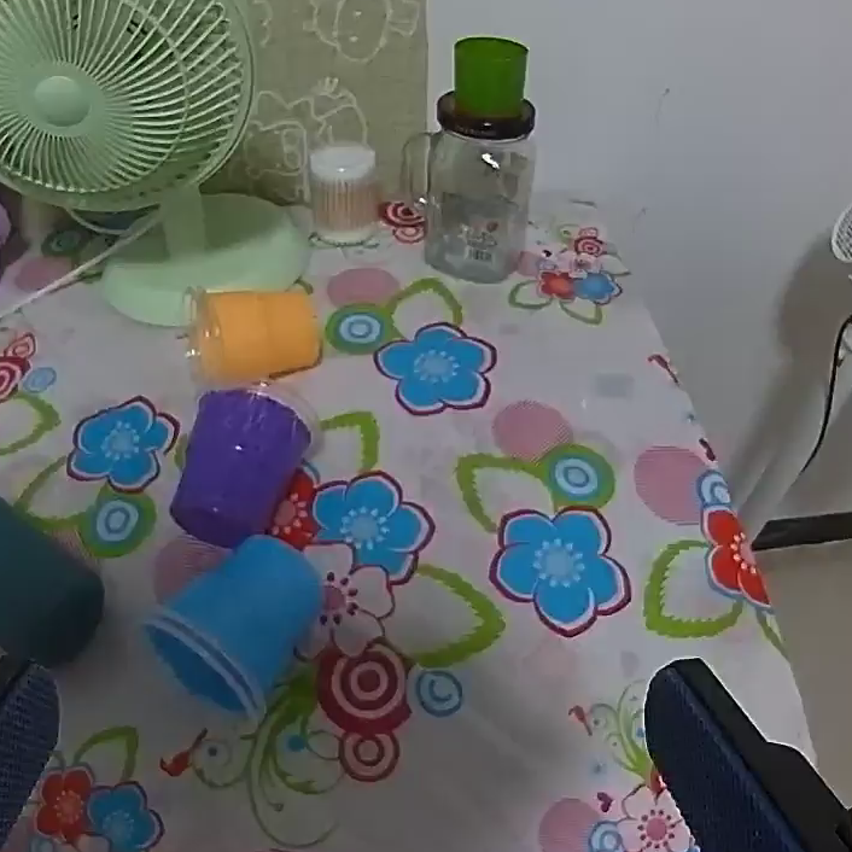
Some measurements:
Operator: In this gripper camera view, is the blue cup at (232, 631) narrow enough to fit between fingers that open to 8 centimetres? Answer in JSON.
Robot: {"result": true}
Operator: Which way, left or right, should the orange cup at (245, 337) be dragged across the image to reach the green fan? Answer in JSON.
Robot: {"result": "left"}
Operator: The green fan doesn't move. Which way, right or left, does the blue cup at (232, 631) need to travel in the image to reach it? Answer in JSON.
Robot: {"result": "left"}
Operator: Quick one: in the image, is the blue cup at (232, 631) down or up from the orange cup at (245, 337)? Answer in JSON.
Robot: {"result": "down"}
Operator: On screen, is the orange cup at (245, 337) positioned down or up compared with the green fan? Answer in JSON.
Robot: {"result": "down"}
